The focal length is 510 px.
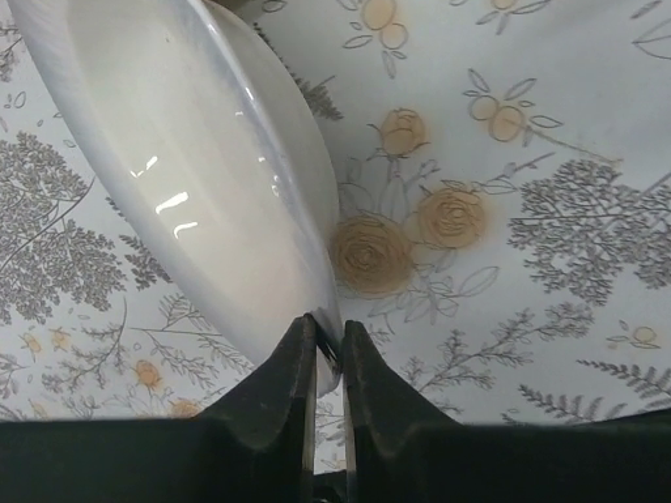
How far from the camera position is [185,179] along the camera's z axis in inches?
6.62

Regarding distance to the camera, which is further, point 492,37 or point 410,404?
point 492,37

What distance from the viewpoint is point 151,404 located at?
0.329m

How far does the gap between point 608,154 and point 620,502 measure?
0.176 m

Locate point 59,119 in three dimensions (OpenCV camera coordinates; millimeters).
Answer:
(-136, -65, 253)

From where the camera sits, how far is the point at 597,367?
0.216 meters

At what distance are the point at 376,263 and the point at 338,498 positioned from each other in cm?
16.9

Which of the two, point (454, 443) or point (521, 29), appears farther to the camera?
point (521, 29)

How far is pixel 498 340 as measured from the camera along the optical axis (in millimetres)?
226

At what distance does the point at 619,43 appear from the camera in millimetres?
166

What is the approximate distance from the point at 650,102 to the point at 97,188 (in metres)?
0.246

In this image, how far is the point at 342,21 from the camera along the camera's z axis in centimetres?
19.0

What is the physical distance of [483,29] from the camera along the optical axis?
176mm

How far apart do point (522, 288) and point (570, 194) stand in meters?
0.044

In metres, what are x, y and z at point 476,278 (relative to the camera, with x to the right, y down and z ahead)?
(0.060, 0.012, 0.216)

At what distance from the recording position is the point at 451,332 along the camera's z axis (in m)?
0.232

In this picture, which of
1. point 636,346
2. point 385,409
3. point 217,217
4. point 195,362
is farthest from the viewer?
point 195,362

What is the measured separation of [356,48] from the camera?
193mm

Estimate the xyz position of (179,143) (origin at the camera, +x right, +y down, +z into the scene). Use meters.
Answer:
(-0.048, -0.033, 0.158)

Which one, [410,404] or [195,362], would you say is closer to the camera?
[410,404]

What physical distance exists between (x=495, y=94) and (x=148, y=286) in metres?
0.202

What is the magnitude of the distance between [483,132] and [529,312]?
0.258ft

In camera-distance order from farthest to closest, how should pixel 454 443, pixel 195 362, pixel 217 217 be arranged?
pixel 195 362, pixel 217 217, pixel 454 443
